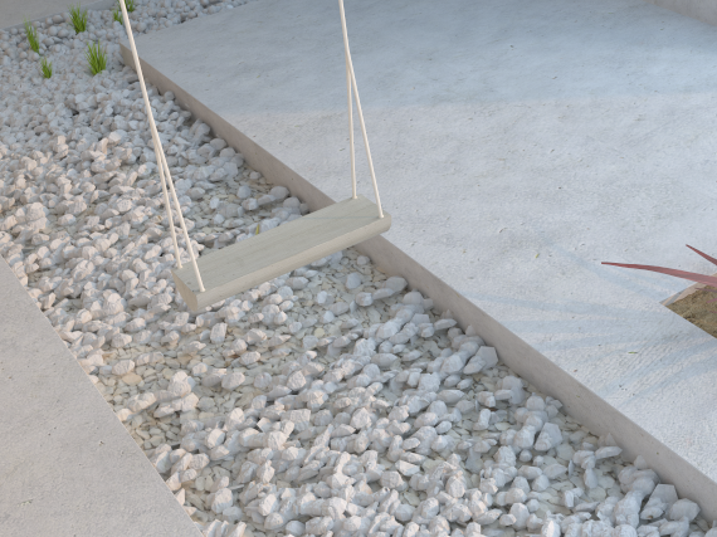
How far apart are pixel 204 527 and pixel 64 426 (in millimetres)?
494

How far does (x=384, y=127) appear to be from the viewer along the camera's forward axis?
3503mm

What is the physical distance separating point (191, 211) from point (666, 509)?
5.95ft

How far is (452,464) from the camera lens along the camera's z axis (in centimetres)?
231

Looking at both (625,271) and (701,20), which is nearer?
(625,271)

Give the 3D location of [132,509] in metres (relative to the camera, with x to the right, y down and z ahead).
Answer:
(-0.46, 0.50, 2.28)

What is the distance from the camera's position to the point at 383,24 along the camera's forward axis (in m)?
4.24

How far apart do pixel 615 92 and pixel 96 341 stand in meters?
1.79

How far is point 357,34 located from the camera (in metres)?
4.18

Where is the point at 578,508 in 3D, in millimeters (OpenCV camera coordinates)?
(437, 478, 2171)

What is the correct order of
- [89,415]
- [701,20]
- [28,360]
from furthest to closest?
[701,20] → [28,360] → [89,415]

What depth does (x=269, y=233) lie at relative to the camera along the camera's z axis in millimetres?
2386

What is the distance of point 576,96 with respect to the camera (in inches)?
139

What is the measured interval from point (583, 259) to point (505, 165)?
55 centimetres

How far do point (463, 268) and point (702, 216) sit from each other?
65 cm

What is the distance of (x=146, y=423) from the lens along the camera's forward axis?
2597mm

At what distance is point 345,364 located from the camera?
2.64m

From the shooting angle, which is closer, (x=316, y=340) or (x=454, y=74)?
(x=316, y=340)

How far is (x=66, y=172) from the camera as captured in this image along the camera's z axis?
12.0 feet

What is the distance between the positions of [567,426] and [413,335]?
487 mm

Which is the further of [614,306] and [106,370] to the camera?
[106,370]

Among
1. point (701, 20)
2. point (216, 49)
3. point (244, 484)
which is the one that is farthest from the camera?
point (216, 49)

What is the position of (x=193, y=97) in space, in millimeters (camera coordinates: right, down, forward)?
(-563, -582, 3871)
